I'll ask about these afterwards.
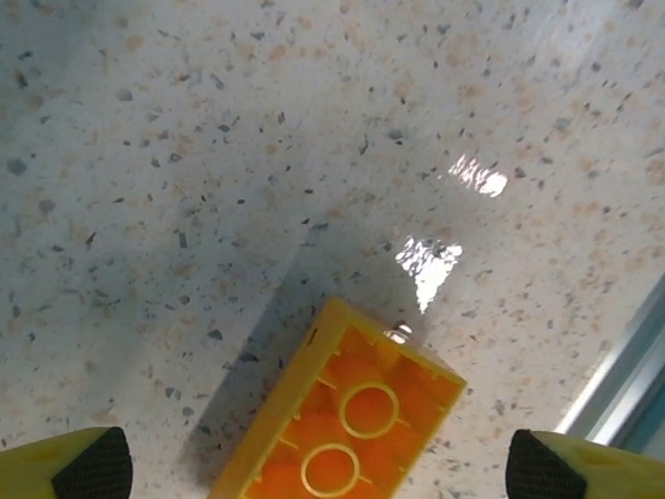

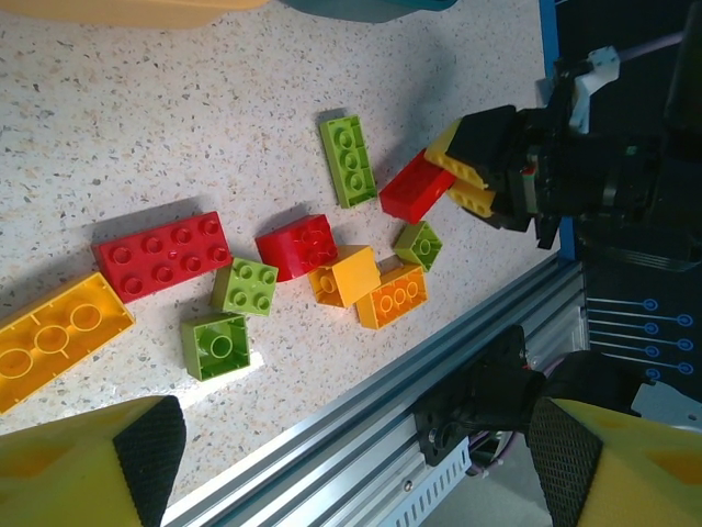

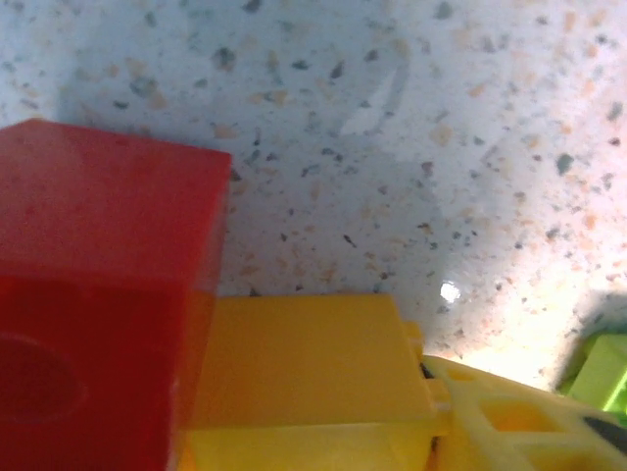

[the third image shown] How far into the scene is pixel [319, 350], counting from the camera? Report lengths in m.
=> About 0.068 metres
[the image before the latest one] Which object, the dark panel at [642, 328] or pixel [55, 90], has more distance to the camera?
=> The dark panel at [642, 328]
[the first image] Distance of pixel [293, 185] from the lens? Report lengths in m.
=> About 0.120 metres
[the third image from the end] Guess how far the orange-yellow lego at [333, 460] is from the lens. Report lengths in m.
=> About 0.110 metres
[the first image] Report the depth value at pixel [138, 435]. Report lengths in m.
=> About 0.122 metres
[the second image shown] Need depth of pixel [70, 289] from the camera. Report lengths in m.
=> About 0.192 metres
